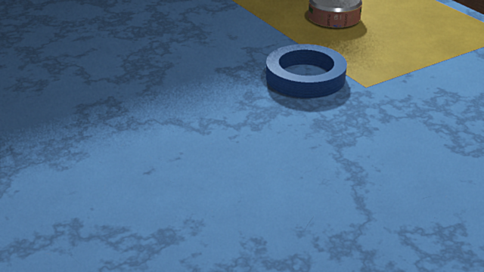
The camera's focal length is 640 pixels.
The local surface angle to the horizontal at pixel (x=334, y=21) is 90 deg.
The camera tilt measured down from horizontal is 35 deg.
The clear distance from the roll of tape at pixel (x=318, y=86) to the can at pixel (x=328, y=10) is 10.7 cm.
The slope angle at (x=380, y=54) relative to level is 0 deg.
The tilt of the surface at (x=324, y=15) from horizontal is 90 deg.
